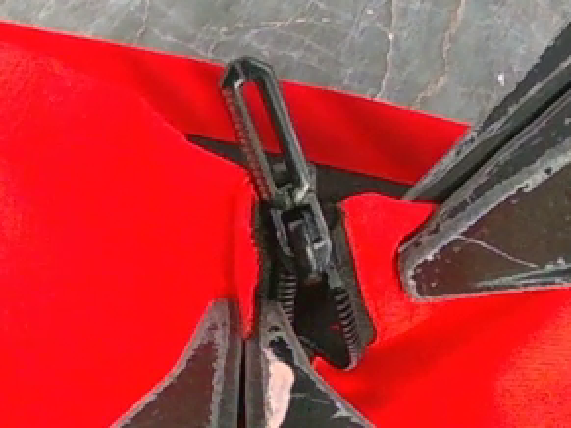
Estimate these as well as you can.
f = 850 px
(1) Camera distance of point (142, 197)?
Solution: 24.4cm
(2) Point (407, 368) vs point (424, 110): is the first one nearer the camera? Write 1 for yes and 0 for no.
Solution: 1
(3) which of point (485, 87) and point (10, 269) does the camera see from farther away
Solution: point (485, 87)
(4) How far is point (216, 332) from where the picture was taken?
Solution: 12.6cm
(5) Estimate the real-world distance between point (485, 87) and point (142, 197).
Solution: 11.7cm
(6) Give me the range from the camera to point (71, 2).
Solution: 25.7cm
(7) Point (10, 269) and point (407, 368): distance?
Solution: 11.6cm
